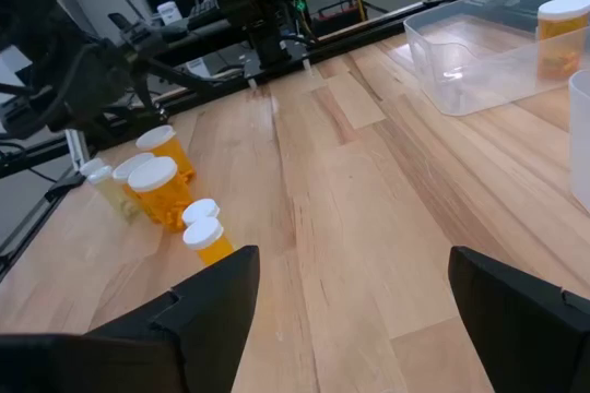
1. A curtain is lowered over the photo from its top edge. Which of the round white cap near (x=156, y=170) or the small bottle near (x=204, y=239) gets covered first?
The round white cap
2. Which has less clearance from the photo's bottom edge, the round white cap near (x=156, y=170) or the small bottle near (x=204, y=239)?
The small bottle
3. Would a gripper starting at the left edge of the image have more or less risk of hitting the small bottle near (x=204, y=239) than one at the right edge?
More
